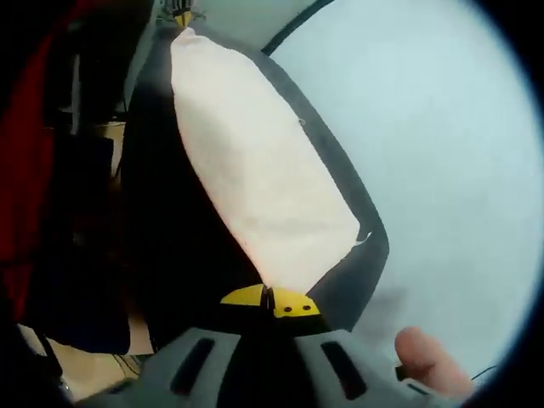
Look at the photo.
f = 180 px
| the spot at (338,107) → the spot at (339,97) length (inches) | 2.0 |
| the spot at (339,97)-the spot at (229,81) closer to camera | spot at (229,81) |
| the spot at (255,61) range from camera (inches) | 21.6 |
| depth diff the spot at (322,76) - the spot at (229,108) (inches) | 16.1 |
